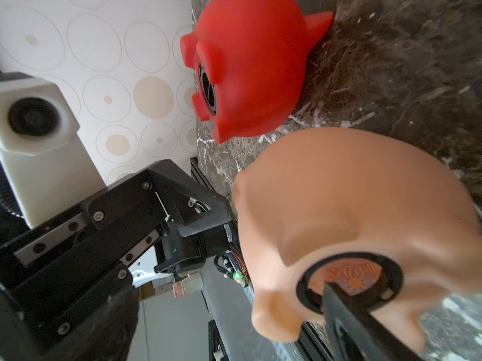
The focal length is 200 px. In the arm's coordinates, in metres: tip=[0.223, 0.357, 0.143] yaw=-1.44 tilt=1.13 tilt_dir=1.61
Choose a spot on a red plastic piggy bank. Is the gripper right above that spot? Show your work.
Red plastic piggy bank: at (252, 40)
Spot straight below the gripper: (397, 224)
Gap right in the image ≈ -0.079 m
Gap up in the image ≈ 0.113 m
Image right, in the arm's axes = (cos(yaw), sin(yaw)) = (cos(-1.44), sin(-1.44)) = (0.130, -0.991)
Image up, in the arm's axes = (-sin(yaw), cos(yaw)) = (0.991, 0.130)
Move = gap right * image right + gap up * image up = -0.079 * (0.130, -0.991) + 0.113 * (0.991, 0.130) = (0.102, 0.093) m
Goal = tip + move = (0.223, 0.357) + (0.102, 0.093) = (0.325, 0.450) m
Distance to move = sqrt(0.102^2 + 0.093^2) = 0.138 m
Lined up (within 0.02 m)? 0.138 >= 0.02, so no
